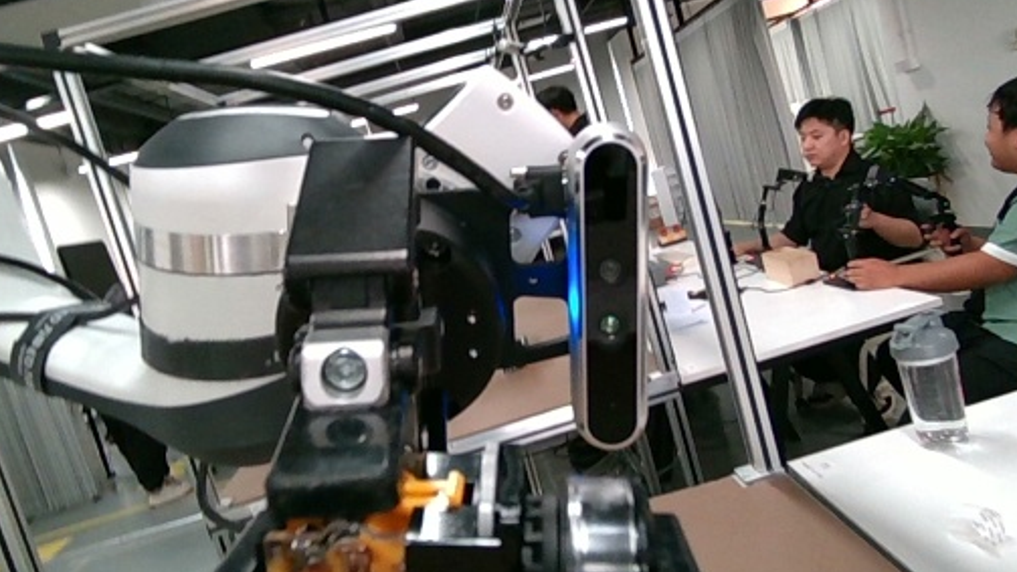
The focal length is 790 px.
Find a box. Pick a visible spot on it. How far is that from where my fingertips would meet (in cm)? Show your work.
Where the fingertips would meet: pixel (473, 548), depth: about 16.4 cm
Box: pixel (787, 265), depth: about 267.0 cm
Ahead = object depth - fingertip depth = 267.0 - 16.4 = 250.6 cm
Right of the fingertips: about 90.8 cm
Down from the fingertips: about -5.4 cm
Straight-line distance = sqrt(ahead^2 + right^2 + down^2) = sqrt(250.6^2 + 90.8^2 + (-5.4)^2) = 266.6 cm
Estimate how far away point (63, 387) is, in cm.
31.5
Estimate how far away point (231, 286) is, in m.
0.25
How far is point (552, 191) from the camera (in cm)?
21.7
